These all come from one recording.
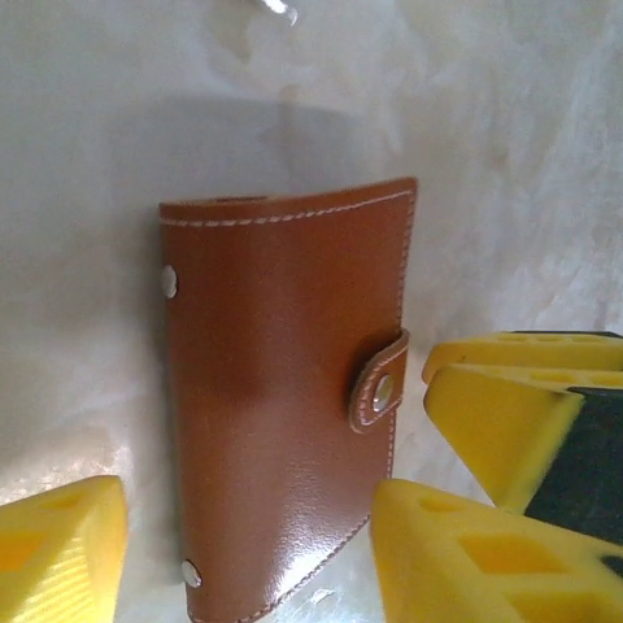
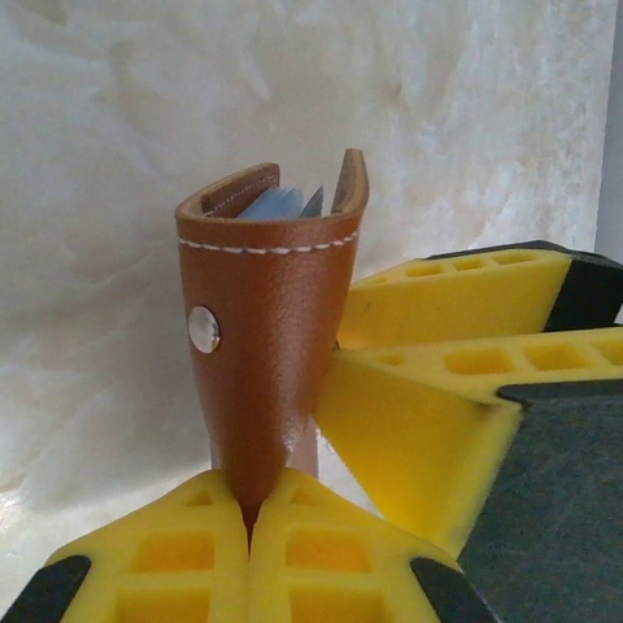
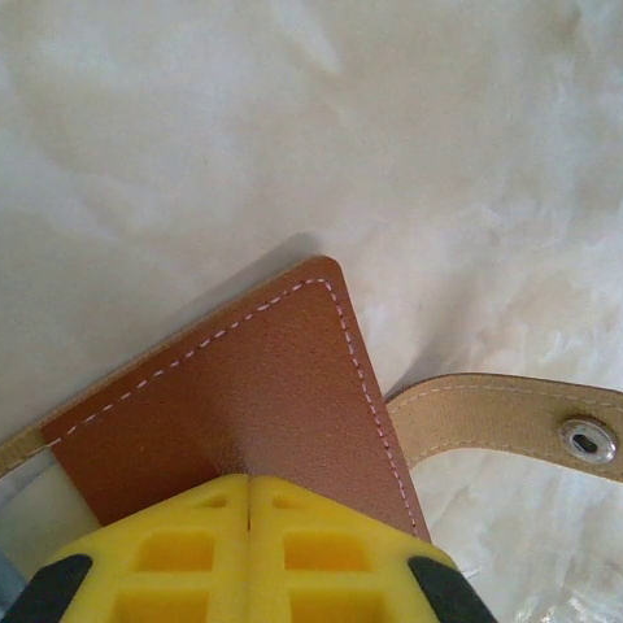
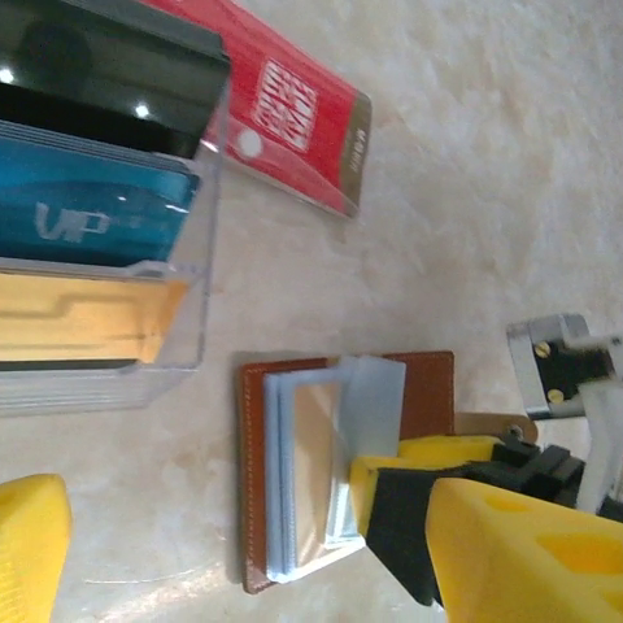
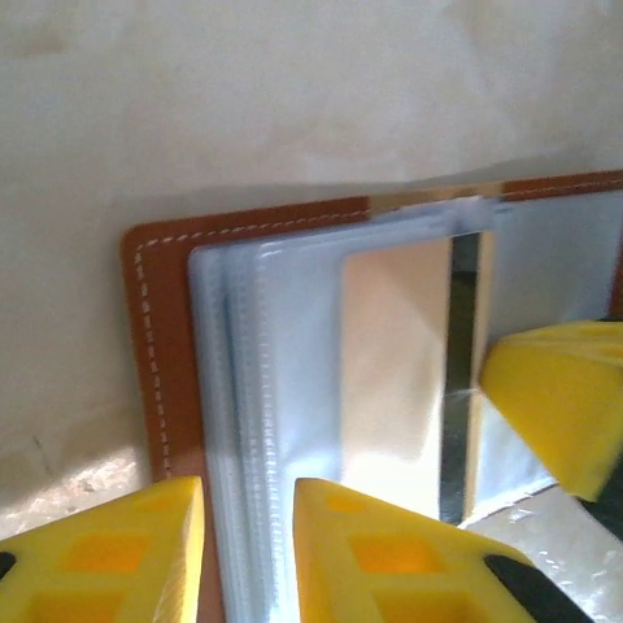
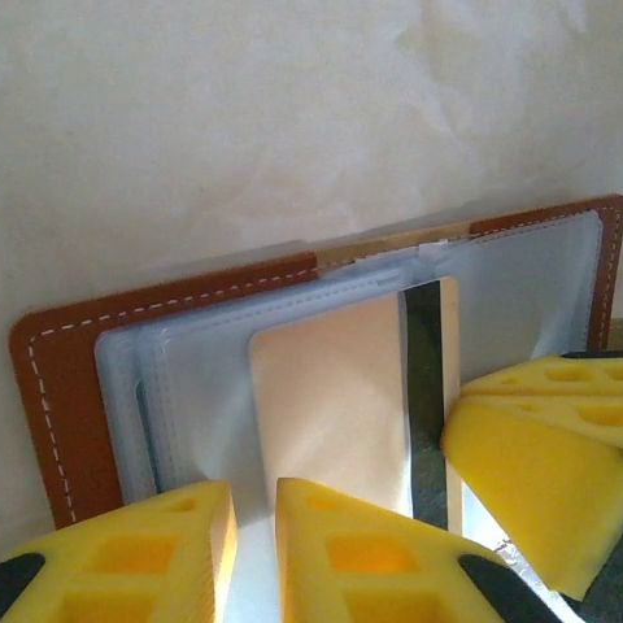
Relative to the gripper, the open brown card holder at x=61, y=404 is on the left.
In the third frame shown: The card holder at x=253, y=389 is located 0.02 metres from the end effector's fingertips.
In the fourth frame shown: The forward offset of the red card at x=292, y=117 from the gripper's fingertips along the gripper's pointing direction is 0.20 metres.
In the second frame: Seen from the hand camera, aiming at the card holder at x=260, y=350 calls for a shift up.
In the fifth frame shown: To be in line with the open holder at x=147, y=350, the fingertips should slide 0.02 metres to the left.
